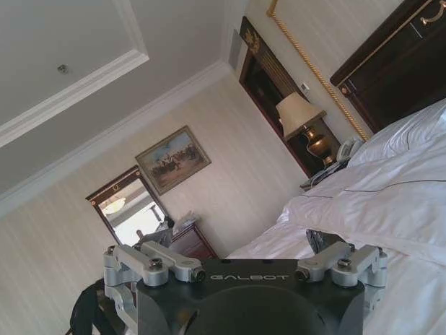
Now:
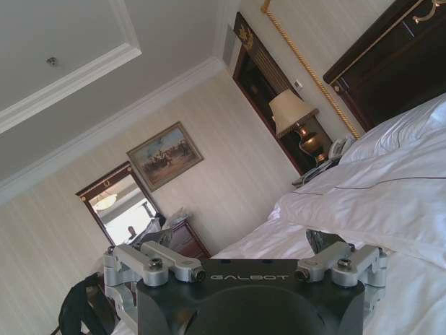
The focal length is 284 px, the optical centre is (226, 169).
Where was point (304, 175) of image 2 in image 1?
[313, 178]
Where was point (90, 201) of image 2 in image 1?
[100, 205]
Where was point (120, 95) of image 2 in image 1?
[128, 101]
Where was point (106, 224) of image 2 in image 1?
[115, 228]
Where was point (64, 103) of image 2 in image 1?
[74, 109]
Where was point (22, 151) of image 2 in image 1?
[33, 157]
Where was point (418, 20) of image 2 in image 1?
[425, 21]
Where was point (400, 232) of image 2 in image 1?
[411, 235]
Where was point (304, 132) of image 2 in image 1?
[311, 134]
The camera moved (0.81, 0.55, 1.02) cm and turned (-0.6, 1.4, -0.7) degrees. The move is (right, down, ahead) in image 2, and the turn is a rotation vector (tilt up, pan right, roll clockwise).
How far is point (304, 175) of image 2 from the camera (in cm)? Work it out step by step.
In image 1: (313, 178)
Lens distortion: small
Corrected for the turn = (313, 178) rotated by (0.6, -1.4, 0.7) degrees = (305, 176)
Disparity in x = 305 - 304 = 1 px, too small to triangulate
Depth: about 245.7 cm
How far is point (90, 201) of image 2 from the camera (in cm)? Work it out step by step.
In image 1: (100, 205)
Lens distortion: small
Corrected for the turn = (100, 205) rotated by (0.6, -1.4, 0.7) degrees = (91, 201)
Disparity in x = 91 - 90 = 1 px, too small to triangulate
Depth: about 352.1 cm
